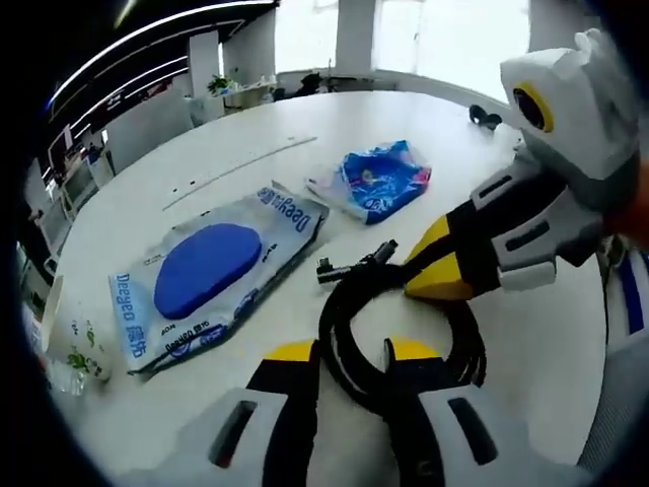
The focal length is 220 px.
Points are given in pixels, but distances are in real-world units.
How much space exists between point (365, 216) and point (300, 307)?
0.100 metres

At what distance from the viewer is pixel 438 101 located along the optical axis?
1008mm

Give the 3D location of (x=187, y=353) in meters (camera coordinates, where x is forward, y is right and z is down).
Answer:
(0.107, -0.110, 0.072)

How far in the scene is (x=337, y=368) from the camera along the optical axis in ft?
0.364

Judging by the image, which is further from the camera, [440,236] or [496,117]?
[496,117]

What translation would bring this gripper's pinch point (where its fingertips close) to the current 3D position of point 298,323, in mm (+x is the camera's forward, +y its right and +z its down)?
(10, -28, -2)

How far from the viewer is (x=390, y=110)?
23.42 inches

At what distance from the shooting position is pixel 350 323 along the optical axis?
0.442ft

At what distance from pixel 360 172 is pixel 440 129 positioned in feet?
1.433

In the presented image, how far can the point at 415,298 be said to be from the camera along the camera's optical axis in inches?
5.79

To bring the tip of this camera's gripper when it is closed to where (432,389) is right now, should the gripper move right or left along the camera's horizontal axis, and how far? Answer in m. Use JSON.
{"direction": "right", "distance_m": 0.035}

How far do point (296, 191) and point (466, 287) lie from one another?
0.202 meters

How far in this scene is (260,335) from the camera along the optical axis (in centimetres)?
12.7

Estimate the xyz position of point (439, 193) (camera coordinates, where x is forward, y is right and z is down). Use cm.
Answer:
(24.5, 11.9, -7.1)

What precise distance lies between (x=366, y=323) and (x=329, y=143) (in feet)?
1.028

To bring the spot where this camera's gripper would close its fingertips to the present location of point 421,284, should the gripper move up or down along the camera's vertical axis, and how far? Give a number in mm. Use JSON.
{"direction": "up", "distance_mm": 29}

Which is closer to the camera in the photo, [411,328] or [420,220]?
[411,328]

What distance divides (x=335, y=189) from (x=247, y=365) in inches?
6.72

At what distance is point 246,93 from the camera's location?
9.042ft

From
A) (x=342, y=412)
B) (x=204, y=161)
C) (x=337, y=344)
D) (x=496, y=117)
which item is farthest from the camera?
(x=496, y=117)

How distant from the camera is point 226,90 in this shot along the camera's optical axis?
204.3cm

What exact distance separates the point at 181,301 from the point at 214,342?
0.142 ft

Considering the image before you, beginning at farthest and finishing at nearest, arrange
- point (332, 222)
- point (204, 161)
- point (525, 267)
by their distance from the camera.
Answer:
1. point (204, 161)
2. point (332, 222)
3. point (525, 267)

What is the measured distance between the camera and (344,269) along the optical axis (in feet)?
0.480

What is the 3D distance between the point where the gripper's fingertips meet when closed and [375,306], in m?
0.033

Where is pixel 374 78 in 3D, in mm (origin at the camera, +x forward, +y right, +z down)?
(1755, 321, -1847)

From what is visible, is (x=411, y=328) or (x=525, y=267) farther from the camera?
(x=411, y=328)
